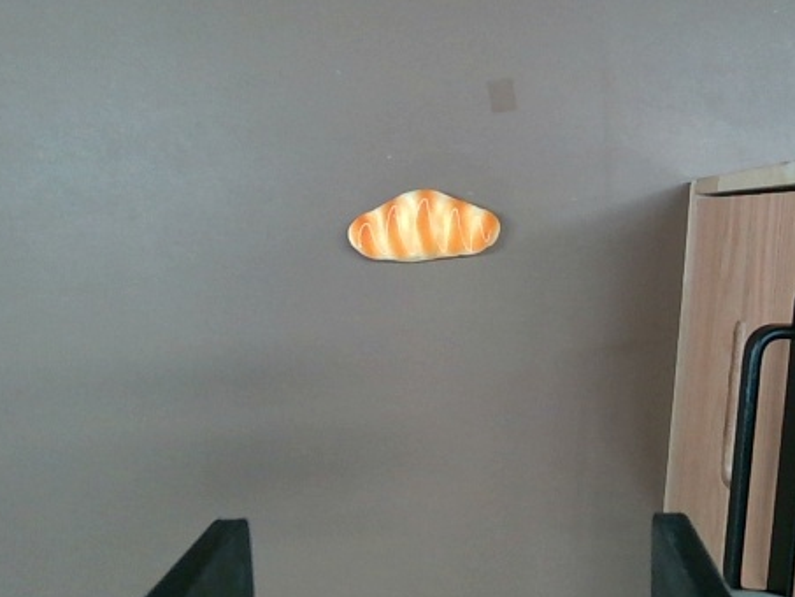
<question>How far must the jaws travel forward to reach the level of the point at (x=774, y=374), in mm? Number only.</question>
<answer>261</answer>
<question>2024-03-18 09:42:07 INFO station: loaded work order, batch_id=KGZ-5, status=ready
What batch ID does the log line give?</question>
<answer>KGZ-5</answer>
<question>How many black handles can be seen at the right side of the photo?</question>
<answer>one</answer>
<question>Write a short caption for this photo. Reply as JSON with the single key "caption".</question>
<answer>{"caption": "Bread-shaped object on a plain grey surface beside a wooden cabinet"}</answer>
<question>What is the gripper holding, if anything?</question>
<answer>nothing</answer>
